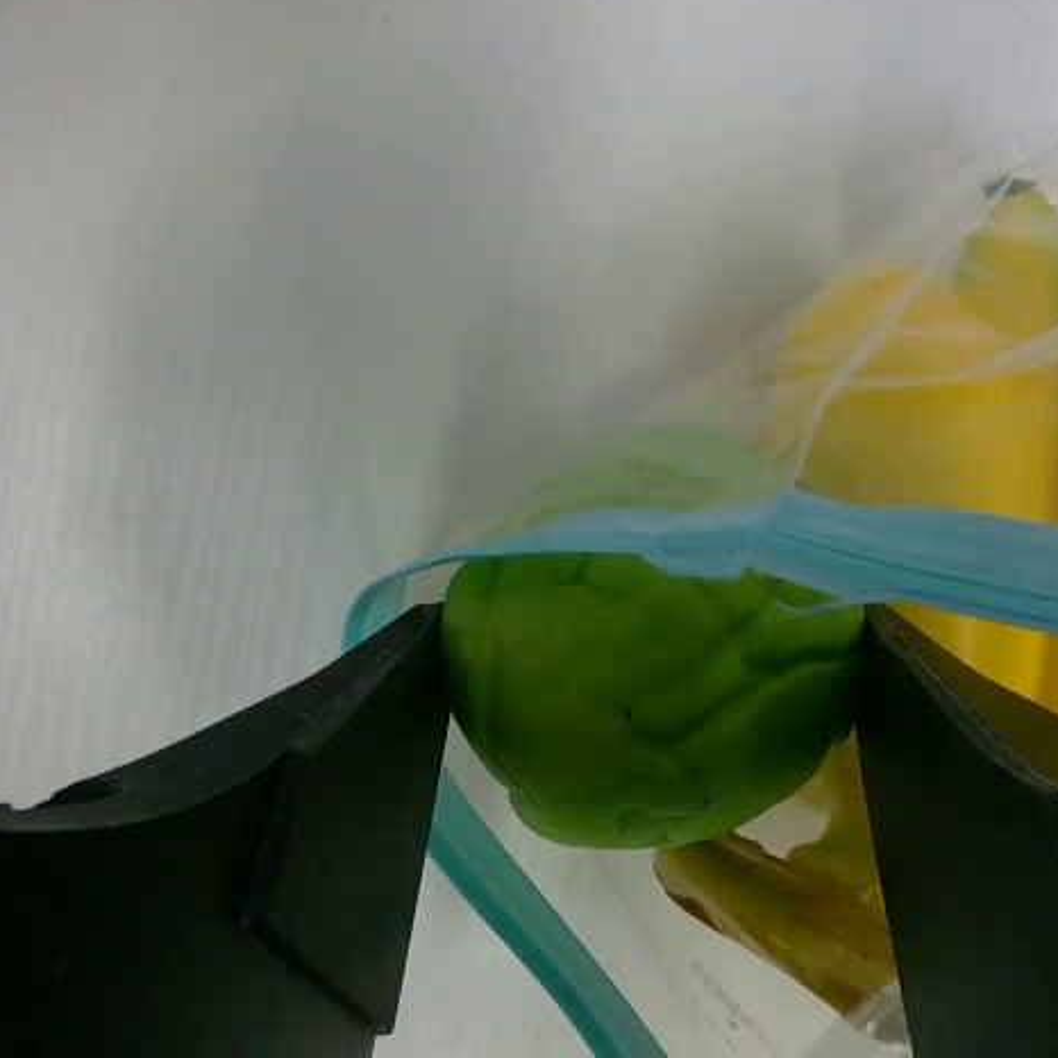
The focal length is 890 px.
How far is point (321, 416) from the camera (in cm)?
17.2
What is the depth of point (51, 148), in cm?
15.2
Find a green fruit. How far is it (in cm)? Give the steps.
Pixel: (648, 707)
Edge pixels: (452, 700), (850, 700)
Apparent size = 850 - 452 = 398 px
Real size ≈ 5.6 cm
Distance = focal length · real size / apparent size = 890 · 5.6 / 398 = 12.5 cm
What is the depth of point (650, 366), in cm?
19.8
